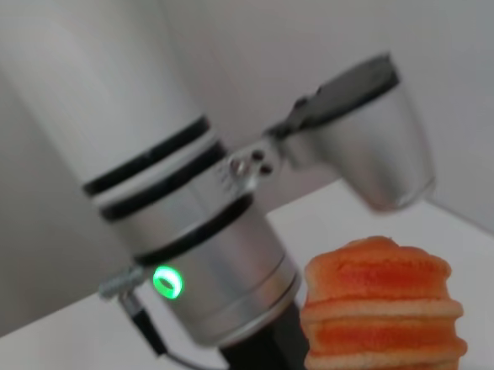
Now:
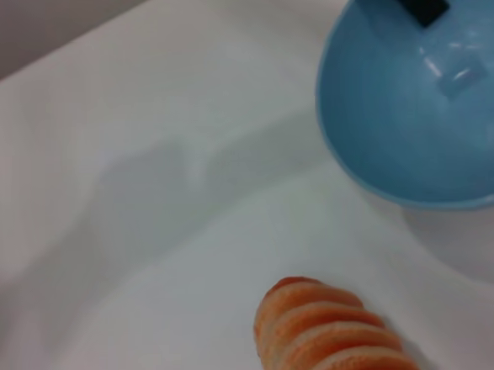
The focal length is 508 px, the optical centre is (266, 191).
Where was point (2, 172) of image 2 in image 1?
out of view
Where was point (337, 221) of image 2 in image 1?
out of view
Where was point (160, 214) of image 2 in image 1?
out of view
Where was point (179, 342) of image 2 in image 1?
out of view
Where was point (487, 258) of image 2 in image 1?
out of view
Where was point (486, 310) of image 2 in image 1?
out of view
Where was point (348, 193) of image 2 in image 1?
out of view
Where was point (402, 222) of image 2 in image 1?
out of view
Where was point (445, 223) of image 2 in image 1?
out of view
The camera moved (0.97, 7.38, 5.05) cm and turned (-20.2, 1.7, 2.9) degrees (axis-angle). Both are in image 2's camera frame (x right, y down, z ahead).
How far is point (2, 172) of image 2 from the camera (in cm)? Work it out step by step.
In image 1: out of view, so can't triangulate
Estimated depth ≈ 49.4 cm
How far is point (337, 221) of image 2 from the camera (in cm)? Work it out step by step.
In image 1: out of view, so can't triangulate
Estimated depth ≈ 34.8 cm
